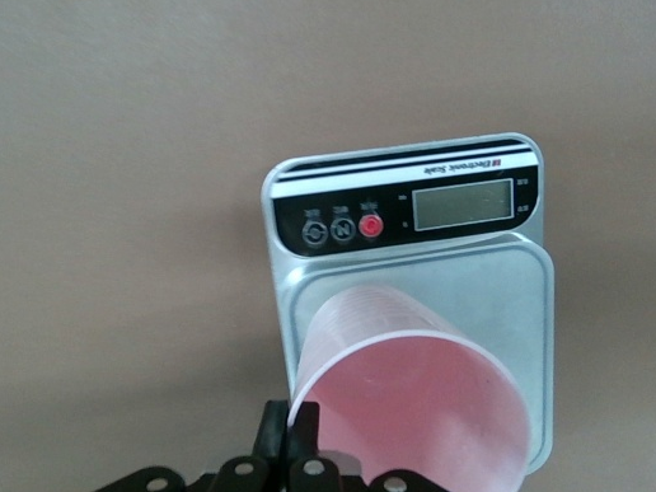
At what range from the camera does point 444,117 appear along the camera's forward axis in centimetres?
26.7

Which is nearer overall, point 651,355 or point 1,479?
point 1,479

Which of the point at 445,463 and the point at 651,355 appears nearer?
the point at 445,463

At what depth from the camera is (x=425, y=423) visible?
22.3 centimetres

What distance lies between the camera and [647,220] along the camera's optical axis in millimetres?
299

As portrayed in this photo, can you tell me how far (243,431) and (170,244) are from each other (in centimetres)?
12.4

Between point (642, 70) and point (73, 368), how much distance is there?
36.1 cm

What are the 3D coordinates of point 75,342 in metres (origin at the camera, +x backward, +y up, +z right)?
(-0.271, -0.054, -0.141)

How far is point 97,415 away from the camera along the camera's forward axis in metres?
0.284

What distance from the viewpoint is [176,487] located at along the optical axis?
0.360ft

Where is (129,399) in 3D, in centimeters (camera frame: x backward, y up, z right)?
(-28.4, -9.0, -11.6)

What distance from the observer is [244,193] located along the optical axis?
0.263 metres

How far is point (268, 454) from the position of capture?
128 mm

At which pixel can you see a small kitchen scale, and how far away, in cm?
(507, 279), 25.9 cm

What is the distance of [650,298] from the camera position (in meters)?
0.314

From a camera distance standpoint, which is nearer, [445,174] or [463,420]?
[463,420]

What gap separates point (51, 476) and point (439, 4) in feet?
1.134

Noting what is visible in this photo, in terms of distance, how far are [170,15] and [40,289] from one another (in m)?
0.158

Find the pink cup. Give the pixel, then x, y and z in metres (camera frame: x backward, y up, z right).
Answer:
(420, 412), at (-0.231, -0.078, 0.043)
